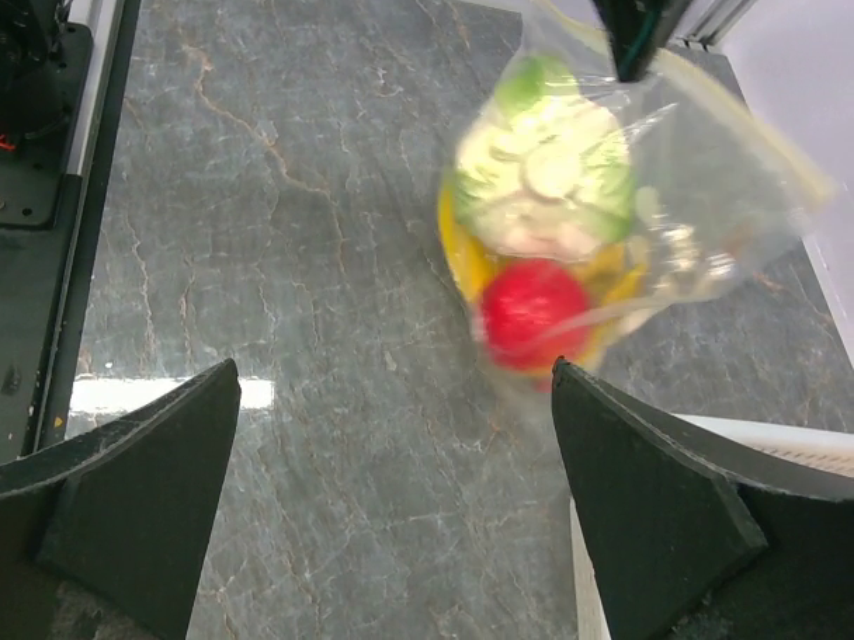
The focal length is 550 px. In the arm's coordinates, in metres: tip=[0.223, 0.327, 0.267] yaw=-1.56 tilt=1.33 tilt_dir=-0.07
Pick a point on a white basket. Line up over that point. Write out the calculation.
White basket: at (828, 451)
Spot straight below the gripper: (293, 493)
Offset right in the image ~ 0.348 m
Offset up in the image ~ 0.022 m
Image right, in the arm's axes = (cos(yaw), sin(yaw)) = (cos(-1.56), sin(-1.56)) = (0.011, -1.000)
Image up, in the arm's axes = (-sin(yaw), cos(yaw)) = (1.000, 0.011)
Move = offset right * image right + offset up * image up = 0.348 * (0.011, -1.000) + 0.022 * (1.000, 0.011) = (0.026, -0.348) m
New position = tip + move = (0.223, 0.327) + (0.026, -0.348) = (0.249, -0.021) m
Distance to move = sqrt(0.026**2 + (-0.348)**2) = 0.349 m
Lined up before the move (within 0.02 m)? 0.349 >= 0.02, so no
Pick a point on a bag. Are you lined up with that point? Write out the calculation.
Bag: at (606, 201)
Spot straight below the gripper: (293, 493)
Offset right in the image ~ 0.159 m
Offset up in the image ~ 0.153 m
Image right, in the arm's axes = (cos(yaw), sin(yaw)) = (cos(-1.56), sin(-1.56)) = (0.011, -1.000)
Image up, in the arm's axes = (-sin(yaw), cos(yaw)) = (1.000, 0.011)
Move = offset right * image right + offset up * image up = 0.159 * (0.011, -1.000) + 0.153 * (1.000, 0.011) = (0.155, -0.157) m
New position = tip + move = (0.223, 0.327) + (0.155, -0.157) = (0.378, 0.170) m
Distance to move = sqrt(0.155**2 + (-0.157)**2) = 0.221 m
Lined up (within 0.02 m)? 0.221 >= 0.02, so no
